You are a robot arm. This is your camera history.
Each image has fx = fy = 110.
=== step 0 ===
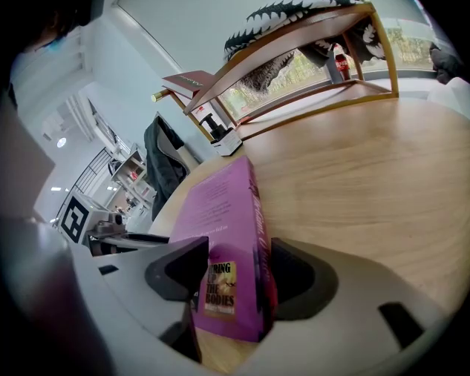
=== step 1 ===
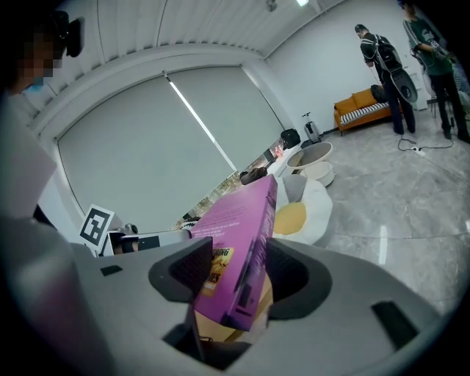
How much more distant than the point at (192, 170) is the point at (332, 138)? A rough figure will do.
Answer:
Around 0.93 m
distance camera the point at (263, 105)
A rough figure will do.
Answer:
Around 2.02 m
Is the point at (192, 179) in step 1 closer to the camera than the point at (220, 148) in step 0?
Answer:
No
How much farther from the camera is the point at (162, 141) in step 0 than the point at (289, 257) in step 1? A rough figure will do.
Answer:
0.48 m
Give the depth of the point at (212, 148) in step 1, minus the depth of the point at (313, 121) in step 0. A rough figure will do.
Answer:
1.15 m
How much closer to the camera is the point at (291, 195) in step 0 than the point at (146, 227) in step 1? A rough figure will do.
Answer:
0.76 m
